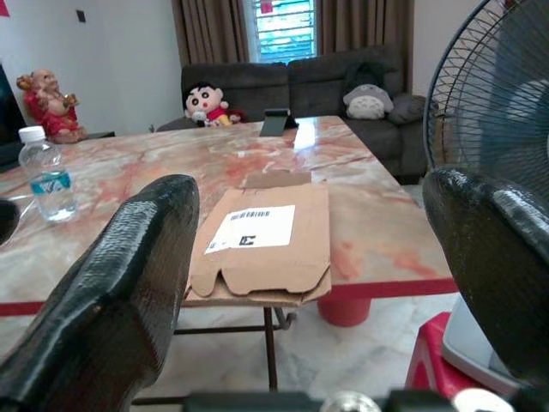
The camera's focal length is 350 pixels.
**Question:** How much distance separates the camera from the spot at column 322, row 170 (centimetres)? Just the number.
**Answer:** 62.5

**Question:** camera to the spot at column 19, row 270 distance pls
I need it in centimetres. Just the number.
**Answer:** 40.4

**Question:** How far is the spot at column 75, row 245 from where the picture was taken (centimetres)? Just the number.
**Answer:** 45.0

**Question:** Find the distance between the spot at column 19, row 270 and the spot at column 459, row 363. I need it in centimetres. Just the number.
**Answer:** 62.7

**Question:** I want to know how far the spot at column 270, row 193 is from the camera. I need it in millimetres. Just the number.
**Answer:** 520

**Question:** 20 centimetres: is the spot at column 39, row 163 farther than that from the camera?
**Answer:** yes

